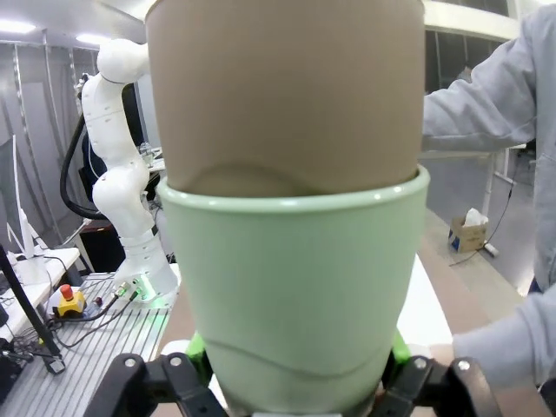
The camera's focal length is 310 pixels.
the camera and the surface at column 371, row 107 less than 11 cm apart? True or false?
true

How much distance separates the camera from the surface at column 135, row 67? (in centimetres)
62.9 cm

Is the camera more than 200 cm away from the surface at column 451, row 201? True or false?
true

Which has more distance from the camera: the surface at column 453, row 257 or the surface at column 352, row 366?
the surface at column 453, row 257

Report the depth value at the surface at column 344, row 300. (in centimetres)
6.6 cm

Depth reading at the surface at column 327, row 320? (in centimetres)
6.7 cm

